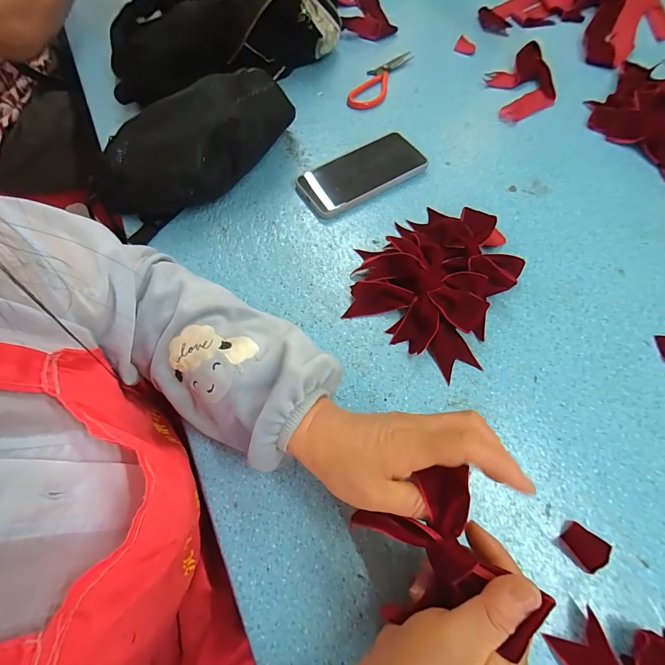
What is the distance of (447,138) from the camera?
49.7 cm

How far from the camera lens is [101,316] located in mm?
262

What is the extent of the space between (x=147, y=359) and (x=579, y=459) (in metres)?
0.38

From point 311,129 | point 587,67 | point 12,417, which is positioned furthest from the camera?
point 587,67

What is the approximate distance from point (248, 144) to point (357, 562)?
0.43 metres

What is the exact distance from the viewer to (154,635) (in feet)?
0.83

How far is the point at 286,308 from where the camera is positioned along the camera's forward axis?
0.38 meters

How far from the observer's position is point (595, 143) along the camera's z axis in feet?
1.61

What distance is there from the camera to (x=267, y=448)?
255 mm

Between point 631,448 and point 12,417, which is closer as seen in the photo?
point 12,417

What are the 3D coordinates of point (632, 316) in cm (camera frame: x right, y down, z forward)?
(31.6, -1.6, 37.2)

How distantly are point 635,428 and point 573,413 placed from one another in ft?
0.18

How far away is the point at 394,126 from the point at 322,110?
4.58 inches

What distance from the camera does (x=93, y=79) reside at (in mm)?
695

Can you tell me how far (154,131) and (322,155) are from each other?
20.7 centimetres

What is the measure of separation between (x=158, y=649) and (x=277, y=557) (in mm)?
120

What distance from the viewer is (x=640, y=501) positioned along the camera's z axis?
0.965 ft

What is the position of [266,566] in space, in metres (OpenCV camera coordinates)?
(-0.053, 0.188, 0.273)

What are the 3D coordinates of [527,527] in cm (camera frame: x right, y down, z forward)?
(16.1, 16.2, 28.6)

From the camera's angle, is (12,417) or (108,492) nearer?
(12,417)

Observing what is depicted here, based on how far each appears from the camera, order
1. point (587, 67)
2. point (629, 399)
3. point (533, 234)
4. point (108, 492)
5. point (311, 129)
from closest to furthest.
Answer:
point (108, 492) < point (629, 399) < point (533, 234) < point (311, 129) < point (587, 67)

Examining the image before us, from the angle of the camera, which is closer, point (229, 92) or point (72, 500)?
point (72, 500)

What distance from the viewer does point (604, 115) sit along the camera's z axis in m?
0.50
